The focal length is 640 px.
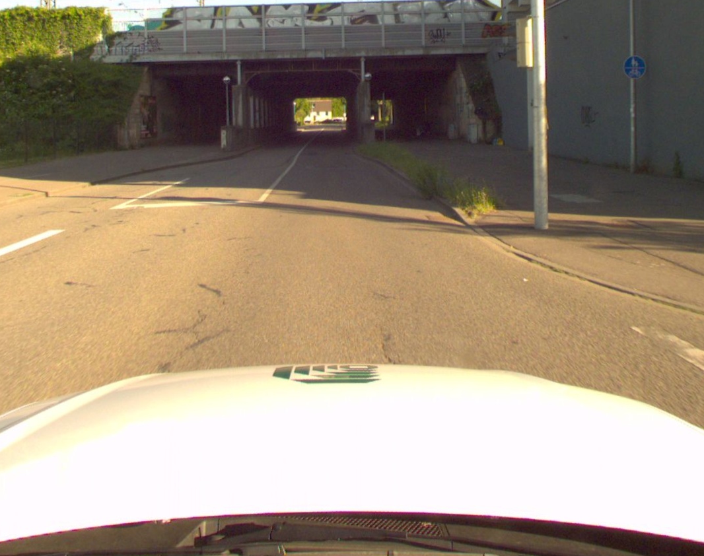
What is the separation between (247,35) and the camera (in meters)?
37.7

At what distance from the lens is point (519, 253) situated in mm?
8276

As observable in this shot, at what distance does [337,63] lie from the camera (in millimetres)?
39845

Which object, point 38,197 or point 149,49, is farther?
point 149,49

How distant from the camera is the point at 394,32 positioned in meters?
37.9

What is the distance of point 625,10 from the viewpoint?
17.4 m

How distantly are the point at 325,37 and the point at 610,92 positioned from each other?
2301 centimetres

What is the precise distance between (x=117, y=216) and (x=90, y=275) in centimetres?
485

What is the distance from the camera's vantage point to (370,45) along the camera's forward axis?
38.1m

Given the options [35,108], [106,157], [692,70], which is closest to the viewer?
[692,70]

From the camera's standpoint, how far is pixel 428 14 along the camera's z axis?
37753 millimetres

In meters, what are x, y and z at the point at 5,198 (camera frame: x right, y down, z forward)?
(-8.11, -1.78, 14.54)

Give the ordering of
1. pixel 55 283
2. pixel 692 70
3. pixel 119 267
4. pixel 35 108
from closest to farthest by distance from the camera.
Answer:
pixel 55 283, pixel 119 267, pixel 692 70, pixel 35 108

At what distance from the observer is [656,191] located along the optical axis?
13.1 metres

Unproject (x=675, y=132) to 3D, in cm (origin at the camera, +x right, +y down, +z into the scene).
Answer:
(792, -354, 1580)

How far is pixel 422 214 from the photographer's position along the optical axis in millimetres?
11405

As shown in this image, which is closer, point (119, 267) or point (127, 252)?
point (119, 267)

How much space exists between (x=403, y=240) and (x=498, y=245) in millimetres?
1259

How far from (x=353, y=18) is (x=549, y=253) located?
110 ft

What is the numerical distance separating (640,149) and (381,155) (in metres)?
11.1

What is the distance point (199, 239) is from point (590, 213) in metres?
6.29

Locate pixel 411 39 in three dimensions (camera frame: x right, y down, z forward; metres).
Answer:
(3.71, -14.48, 38.05)

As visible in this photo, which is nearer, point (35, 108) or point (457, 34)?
point (35, 108)
